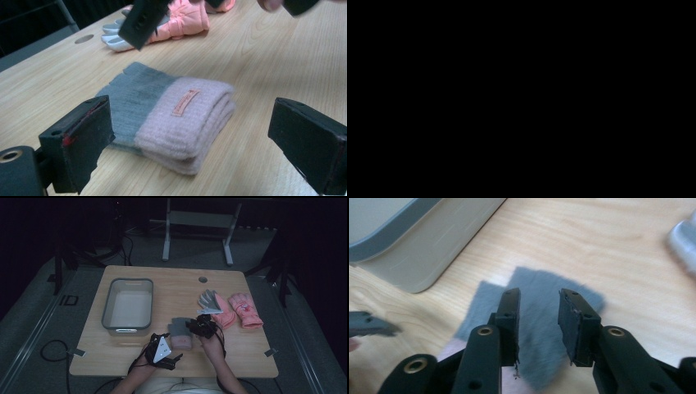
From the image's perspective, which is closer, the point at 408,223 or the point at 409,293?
the point at 408,223

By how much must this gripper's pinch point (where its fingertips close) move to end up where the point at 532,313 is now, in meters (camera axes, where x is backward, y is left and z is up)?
(-0.064, -0.002, -0.011)

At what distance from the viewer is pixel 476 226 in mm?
255

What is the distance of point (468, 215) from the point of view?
0.771ft

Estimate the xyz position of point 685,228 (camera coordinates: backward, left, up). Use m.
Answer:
(-0.174, -0.161, 0.066)

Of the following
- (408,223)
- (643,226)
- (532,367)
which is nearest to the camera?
(532,367)

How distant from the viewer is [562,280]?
0.20 m

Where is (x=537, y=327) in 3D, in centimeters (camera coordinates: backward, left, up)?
(-16.6, -1.4, -3.0)

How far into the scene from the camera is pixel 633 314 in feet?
0.54

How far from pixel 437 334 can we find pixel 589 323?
0.563 ft

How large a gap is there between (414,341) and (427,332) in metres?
0.02

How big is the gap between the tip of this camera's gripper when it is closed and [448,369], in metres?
0.07

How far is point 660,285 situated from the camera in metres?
0.17

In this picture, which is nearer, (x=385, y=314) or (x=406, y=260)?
(x=406, y=260)

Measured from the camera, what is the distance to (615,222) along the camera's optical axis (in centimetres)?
22.6

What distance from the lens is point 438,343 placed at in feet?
0.61

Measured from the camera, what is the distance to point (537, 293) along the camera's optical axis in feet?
0.63

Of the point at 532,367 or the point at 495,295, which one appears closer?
the point at 532,367

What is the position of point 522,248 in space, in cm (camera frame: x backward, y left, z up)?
(-23.3, -0.1, 6.2)

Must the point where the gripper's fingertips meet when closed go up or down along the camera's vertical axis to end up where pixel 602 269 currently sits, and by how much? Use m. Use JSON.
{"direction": "up", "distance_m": 0.035}

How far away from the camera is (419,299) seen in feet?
0.73

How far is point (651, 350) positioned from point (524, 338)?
107 millimetres

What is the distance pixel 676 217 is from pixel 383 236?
0.32 metres

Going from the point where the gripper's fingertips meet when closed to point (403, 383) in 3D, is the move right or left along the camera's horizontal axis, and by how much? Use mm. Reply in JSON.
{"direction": "left", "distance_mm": 40}

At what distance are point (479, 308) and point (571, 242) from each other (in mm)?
138

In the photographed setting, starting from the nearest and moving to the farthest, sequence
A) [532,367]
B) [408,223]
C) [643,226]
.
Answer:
[532,367]
[408,223]
[643,226]

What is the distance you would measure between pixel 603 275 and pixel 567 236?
0.236 feet
